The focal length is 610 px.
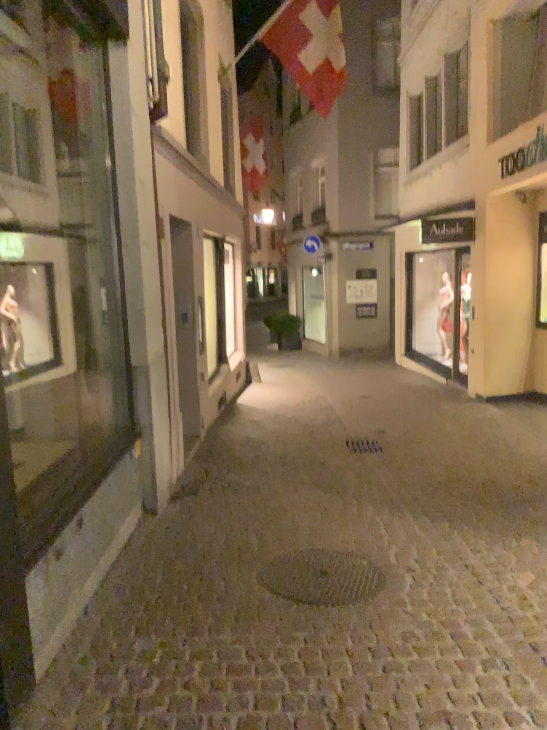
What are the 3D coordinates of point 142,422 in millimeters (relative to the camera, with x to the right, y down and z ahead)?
(-940, 471, 4410)

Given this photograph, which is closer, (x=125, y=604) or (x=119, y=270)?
(x=125, y=604)

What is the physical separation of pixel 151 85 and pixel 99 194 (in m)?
1.10

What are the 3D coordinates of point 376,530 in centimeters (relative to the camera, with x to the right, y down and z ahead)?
(68, 114, 402)

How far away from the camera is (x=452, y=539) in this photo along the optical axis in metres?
3.85

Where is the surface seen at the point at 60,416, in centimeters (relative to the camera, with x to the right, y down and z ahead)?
(-147, 41, 420)

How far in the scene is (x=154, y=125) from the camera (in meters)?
4.53

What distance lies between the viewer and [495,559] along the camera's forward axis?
3.55 meters

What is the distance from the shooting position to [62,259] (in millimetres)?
3518

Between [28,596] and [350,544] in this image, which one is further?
[350,544]

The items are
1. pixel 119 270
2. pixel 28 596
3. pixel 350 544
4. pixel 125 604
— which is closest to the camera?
pixel 28 596

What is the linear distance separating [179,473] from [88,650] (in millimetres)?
2322

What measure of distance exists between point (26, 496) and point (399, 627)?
5.94 ft

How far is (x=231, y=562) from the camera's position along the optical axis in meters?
3.54

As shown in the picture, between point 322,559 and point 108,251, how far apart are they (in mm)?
2393

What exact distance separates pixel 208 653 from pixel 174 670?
18 centimetres

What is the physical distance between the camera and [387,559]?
11.7 feet

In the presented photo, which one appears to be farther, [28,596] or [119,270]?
[119,270]

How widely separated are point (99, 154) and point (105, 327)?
1.13m

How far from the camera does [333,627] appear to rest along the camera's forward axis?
9.27 ft

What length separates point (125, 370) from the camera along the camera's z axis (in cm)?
428

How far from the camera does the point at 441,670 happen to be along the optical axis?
98.0 inches

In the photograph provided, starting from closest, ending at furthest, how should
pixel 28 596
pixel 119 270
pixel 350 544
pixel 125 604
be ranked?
1. pixel 28 596
2. pixel 125 604
3. pixel 350 544
4. pixel 119 270
